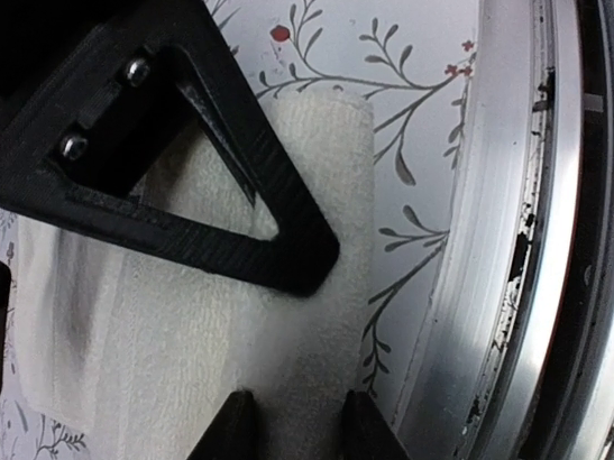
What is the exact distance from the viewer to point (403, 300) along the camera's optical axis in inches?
3.97

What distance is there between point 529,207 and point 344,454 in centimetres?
9.3

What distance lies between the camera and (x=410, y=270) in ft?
0.333

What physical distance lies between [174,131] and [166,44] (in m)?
0.038

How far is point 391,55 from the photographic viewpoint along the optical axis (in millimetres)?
116

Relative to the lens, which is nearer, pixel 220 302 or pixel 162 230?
pixel 162 230

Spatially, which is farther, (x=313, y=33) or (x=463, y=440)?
(x=313, y=33)

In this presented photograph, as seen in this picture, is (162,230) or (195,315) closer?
(162,230)

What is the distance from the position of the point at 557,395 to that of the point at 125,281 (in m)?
0.149

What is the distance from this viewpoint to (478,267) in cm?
10.0

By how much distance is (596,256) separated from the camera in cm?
9.2

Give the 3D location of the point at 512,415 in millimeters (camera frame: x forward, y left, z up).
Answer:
(95, -62, -56)

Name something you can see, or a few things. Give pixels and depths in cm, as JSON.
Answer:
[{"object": "metal rail", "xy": [527, 231], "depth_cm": 10.8}, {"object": "cream towel", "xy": [167, 332], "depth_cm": 11.3}]

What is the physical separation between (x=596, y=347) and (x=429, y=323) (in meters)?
0.048

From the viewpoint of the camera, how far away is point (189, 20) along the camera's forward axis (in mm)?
71

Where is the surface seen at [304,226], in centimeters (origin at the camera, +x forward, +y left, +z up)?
(8.9, 0.1, 0.1)

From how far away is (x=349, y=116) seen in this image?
11.2 centimetres

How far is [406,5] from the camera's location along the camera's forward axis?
0.116m
